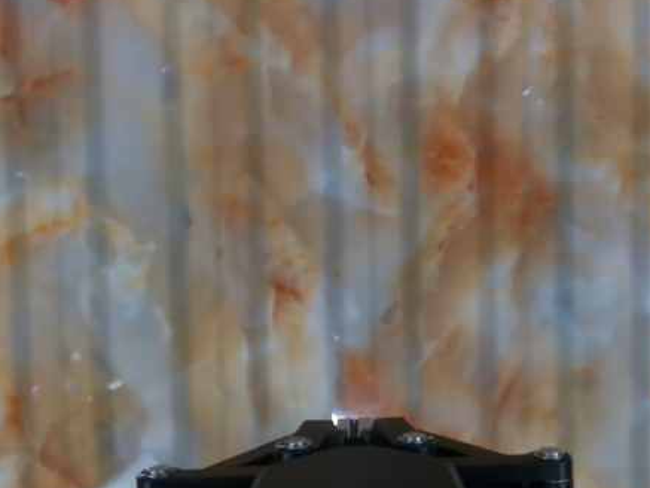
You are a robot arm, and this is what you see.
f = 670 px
Along the viewing direction, how far away is the spot at pixel <128, 354>? (Unit: cm)
Approx. 35.3 cm.
Estimate how far from the lens the spot at pixel <640, 445> is. (Unit: cm)
Approx. 34.7 cm.
What is the distance between the camera and the spot at pixel <539, 335>? (Unit: cm)
Approx. 34.7 cm.
Work out how far the spot at pixel <499, 170> is from the camera's viewpoint. (Unit: cm)
Approx. 34.5 cm.
Find the depth of the spot at pixel <26, 438>. (Unit: cm)
Approx. 35.5 cm.
Where along the depth axis is the spot at pixel <290, 206>, counting from the camera? (Unit: cm)
Approx. 34.9 cm.
